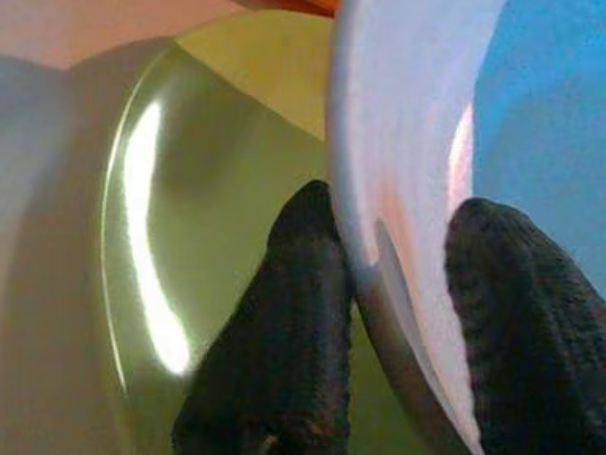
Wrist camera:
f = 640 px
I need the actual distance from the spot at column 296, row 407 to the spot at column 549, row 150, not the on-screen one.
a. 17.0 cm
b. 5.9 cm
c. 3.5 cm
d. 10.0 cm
d
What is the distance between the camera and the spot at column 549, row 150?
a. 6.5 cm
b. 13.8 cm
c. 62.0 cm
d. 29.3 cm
b
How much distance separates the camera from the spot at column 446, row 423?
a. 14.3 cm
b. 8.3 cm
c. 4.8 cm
b
